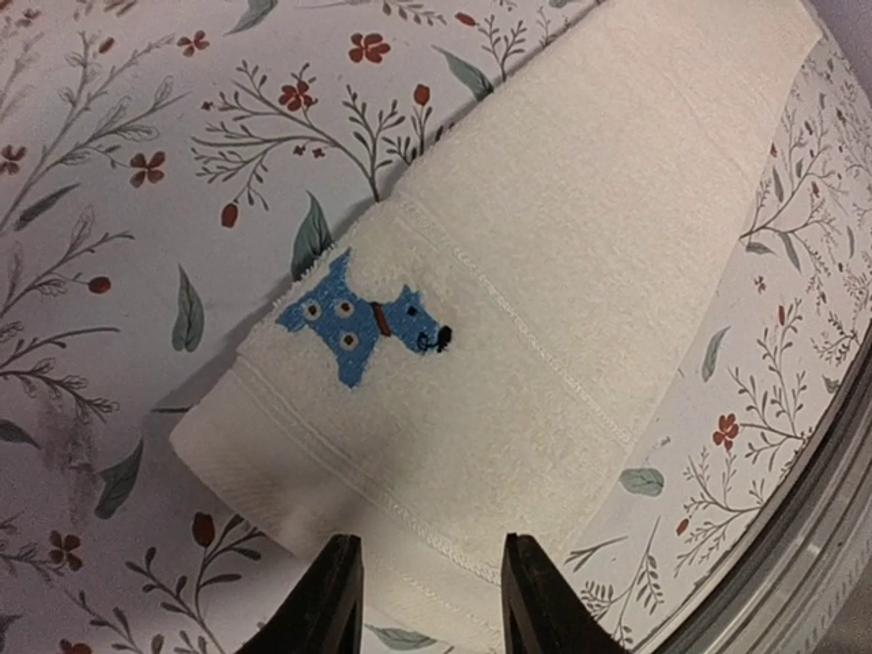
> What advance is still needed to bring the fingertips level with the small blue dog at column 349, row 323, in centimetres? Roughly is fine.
Along where the gripper points, the separation between its tips and the small blue dog at column 349, row 323 is 7 cm.
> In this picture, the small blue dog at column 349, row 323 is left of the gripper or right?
The lateral correction needed for the small blue dog at column 349, row 323 is to the left.
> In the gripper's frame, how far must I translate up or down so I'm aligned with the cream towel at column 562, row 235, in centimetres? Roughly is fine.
In the end effector's frame, the vertical correction needed to align with the cream towel at column 562, row 235 is 4 cm up.
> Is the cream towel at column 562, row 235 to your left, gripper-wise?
no
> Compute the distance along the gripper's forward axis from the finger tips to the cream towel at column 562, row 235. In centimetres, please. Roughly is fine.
The approach-axis offset between the TCP and the cream towel at column 562, row 235 is 10 cm.
